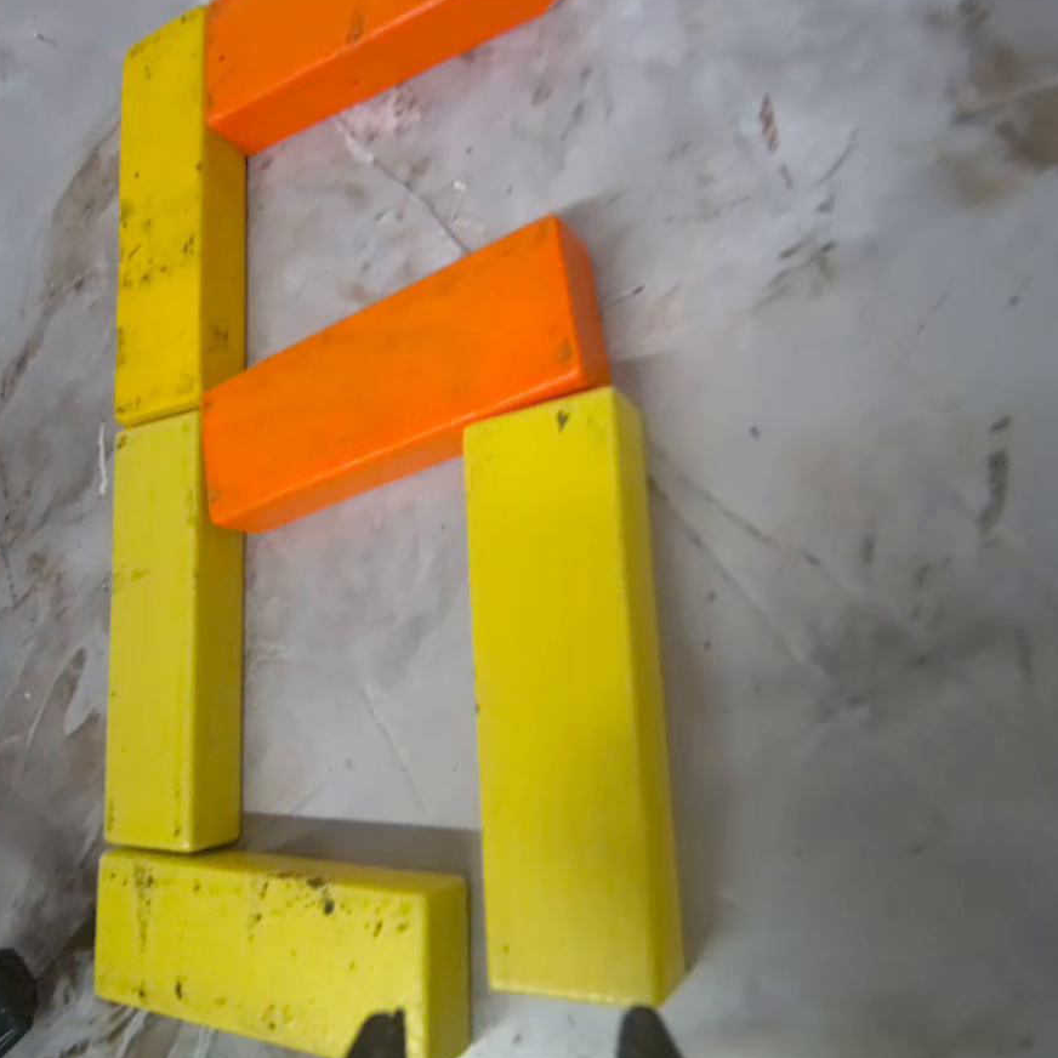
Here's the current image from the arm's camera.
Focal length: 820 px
How long is the short yellow plank at pixel (185, 169), as best you can tell? [centimetres] Digits only.
=> 9.0
Measure the straight-line distance from the short yellow plank at pixel (185, 169) to the orange block at pixel (347, 411). [centimetres] Digits only.
=> 7.9
From this vantage point, how far off is the orange block at pixel (347, 411)? [centimetres] Digits only.
=> 15.8
